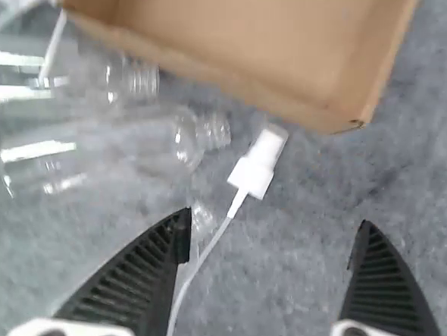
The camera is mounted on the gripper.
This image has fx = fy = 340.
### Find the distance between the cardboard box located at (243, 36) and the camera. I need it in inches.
8.5 inches or so.

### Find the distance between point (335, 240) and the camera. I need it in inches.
8.4 inches or so.

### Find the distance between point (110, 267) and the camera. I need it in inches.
3.9 inches or so.

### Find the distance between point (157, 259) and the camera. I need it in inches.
4.2 inches or so.

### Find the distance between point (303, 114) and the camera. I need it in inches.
7.2 inches or so.

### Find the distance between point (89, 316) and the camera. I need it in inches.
3.2 inches or so.

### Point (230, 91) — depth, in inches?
7.9 inches from the camera.

